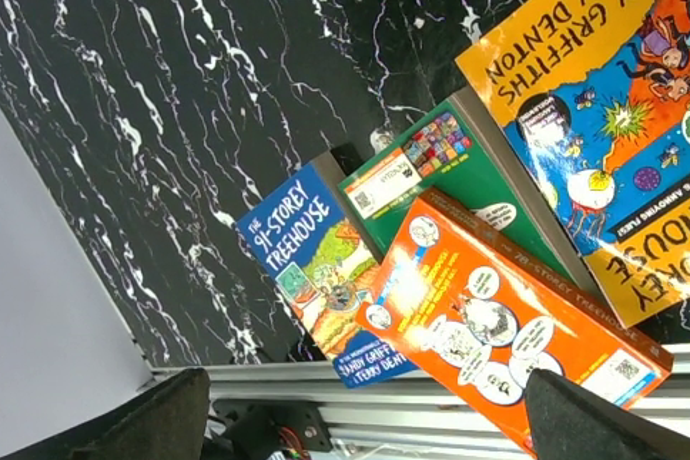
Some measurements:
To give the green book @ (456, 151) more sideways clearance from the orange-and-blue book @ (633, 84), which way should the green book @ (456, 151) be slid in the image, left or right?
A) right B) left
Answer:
B) left
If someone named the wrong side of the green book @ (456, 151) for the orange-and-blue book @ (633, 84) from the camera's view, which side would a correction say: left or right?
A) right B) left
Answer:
A) right
